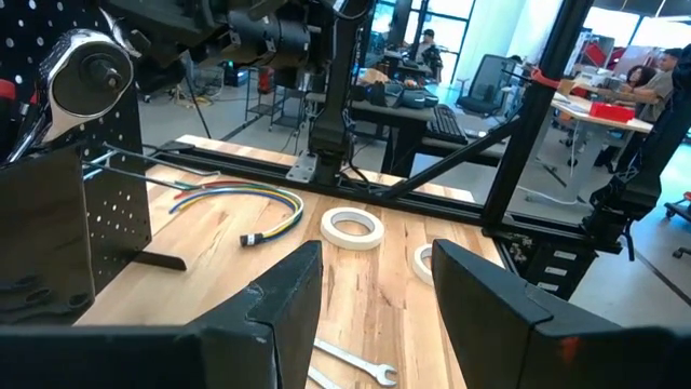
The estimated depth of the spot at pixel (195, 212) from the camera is 615 mm.
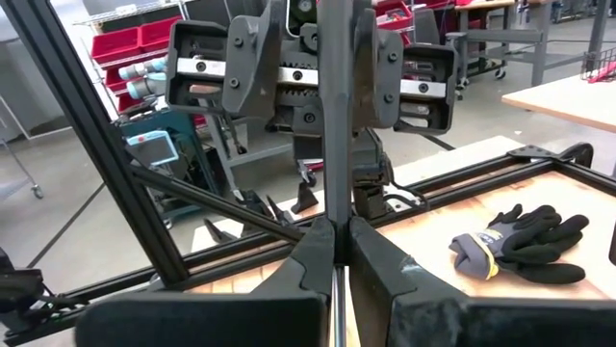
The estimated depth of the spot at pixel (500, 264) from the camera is 403 mm.
